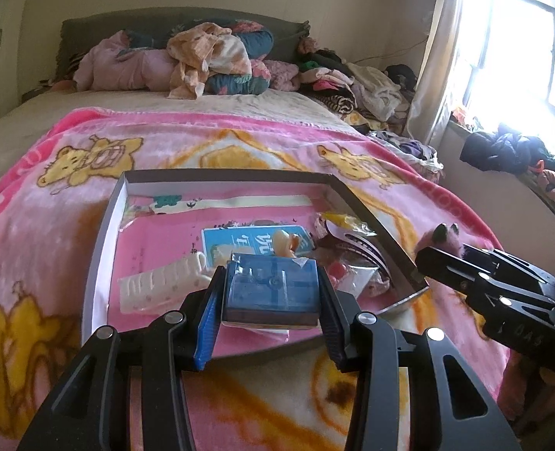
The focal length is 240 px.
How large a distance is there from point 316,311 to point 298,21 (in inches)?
92.13

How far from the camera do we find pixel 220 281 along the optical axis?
0.102 metres

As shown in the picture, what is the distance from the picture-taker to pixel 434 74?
48.04 inches

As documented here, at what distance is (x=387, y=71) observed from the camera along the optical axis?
1.610 m

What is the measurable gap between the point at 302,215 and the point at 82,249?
0.268m

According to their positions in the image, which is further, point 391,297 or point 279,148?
point 279,148

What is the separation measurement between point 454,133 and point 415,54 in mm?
787

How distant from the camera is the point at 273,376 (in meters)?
0.150

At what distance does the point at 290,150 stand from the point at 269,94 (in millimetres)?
859

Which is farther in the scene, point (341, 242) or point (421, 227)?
point (421, 227)

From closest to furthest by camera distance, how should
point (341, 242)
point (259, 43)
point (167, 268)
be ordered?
point (167, 268) < point (341, 242) < point (259, 43)

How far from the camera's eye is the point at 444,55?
1077 mm

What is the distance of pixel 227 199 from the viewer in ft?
0.991

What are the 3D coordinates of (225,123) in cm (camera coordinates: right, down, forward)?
(-13.0, -25.5, 54.8)

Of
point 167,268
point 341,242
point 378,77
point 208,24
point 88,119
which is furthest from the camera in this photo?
point 378,77

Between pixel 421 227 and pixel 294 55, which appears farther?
pixel 294 55

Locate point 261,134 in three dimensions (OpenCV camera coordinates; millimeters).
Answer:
(-37, -211, 527)

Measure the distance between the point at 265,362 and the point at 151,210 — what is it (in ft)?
0.684

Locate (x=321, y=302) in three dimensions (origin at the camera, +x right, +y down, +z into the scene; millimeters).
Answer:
(19, 33, 97)

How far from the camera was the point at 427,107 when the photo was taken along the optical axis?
1.392m

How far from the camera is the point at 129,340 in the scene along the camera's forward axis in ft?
0.213

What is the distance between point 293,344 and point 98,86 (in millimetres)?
1429

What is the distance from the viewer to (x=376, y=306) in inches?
8.24
